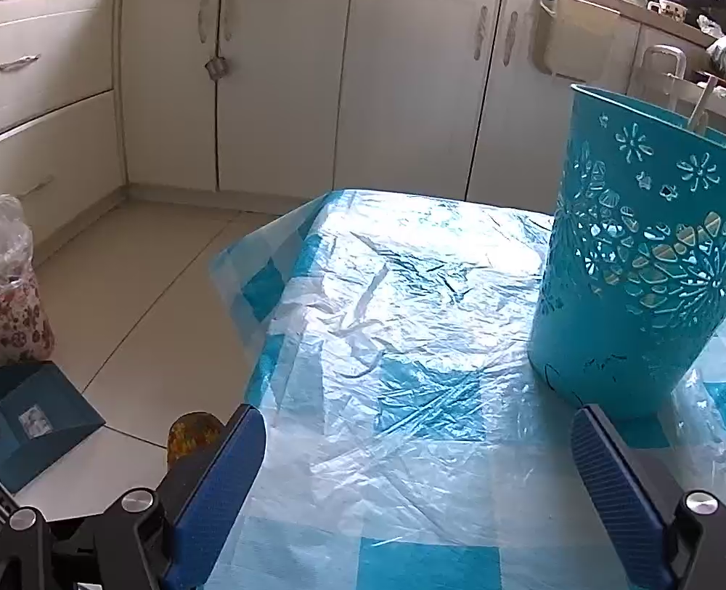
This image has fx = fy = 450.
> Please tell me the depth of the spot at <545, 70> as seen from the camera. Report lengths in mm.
The depth of the spot at <545, 70> is 924 mm.
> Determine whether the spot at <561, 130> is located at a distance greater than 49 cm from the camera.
yep
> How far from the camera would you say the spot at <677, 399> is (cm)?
The z-distance from the camera to the spot at <677, 399> is 22.6 cm.
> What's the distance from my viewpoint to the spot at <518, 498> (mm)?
The distance from the camera to the spot at <518, 498> is 173 mm.
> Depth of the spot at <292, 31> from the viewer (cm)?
The spot at <292, 31> is at a depth of 103.2 cm.
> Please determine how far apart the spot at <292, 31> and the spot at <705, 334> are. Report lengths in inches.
The estimated distance from the spot at <705, 334> to the spot at <292, 31> is 46.3 in.
